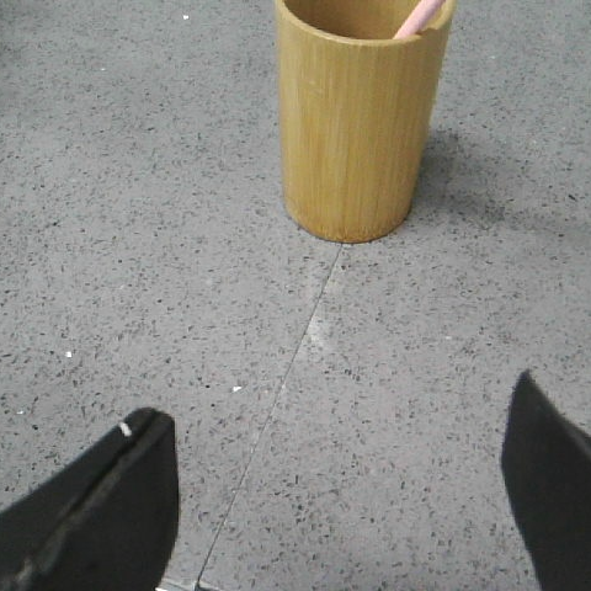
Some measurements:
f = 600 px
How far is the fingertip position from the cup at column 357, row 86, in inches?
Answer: around 7.6 in
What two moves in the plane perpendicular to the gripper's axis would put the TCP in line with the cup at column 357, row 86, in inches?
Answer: 0.4 in to the right, then 2.2 in up
